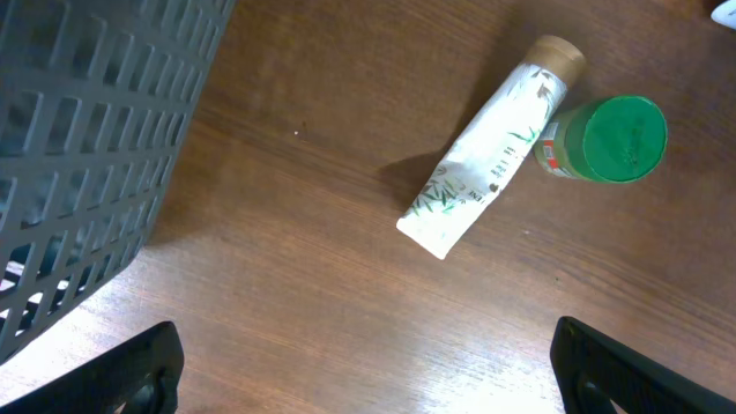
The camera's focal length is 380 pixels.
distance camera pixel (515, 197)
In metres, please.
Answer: Around 0.369 m.
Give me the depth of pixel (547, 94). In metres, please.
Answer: Close to 0.307 m.
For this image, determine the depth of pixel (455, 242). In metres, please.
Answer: Pixel (455, 242) sits about 0.339 m away.
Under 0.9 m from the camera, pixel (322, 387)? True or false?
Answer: True
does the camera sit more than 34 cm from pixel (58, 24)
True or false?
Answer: False
